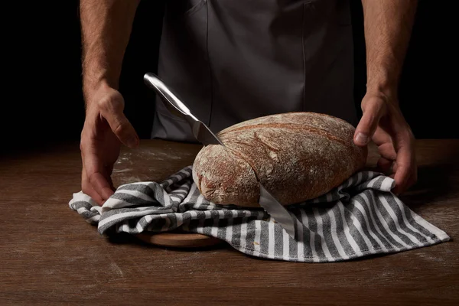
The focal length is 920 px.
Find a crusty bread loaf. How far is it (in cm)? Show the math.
Location: (278, 159)
Endpoints: (193, 174), (366, 148)
Span in pixels = √((366 - 193)² + (174 - 148)²) = 175 px
True span ≈ 26.1 cm
Depth = focal length × true span / span in pixels = 920 × 26.1 / 175 = 137.2 cm
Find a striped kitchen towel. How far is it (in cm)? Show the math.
Location: (258, 233)
Endpoints: (69, 203), (448, 236)
Span in pixels = √((448 - 69)² + (236 - 203)²) = 380 px
True span ≈ 55.3 cm
Depth = focal length × true span / span in pixels = 920 × 55.3 / 380 = 133.9 cm
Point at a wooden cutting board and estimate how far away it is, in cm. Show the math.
Location: (179, 239)
Endpoints: (137, 237), (222, 242)
Span in pixels = √((222 - 137)² + (242 - 237)²) = 85 px
True span ≈ 12.1 cm
Depth = focal length × true span / span in pixels = 920 × 12.1 / 85 = 131.0 cm
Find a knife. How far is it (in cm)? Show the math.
Location: (214, 140)
Endpoints: (145, 74), (295, 236)
Span in pixels = √((295 - 145)² + (236 - 74)²) = 221 px
True span ≈ 33.9 cm
Depth = focal length × true span / span in pixels = 920 × 33.9 / 221 = 141.1 cm
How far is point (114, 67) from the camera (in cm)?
159.9
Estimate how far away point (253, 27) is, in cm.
177.6
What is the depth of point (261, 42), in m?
1.79
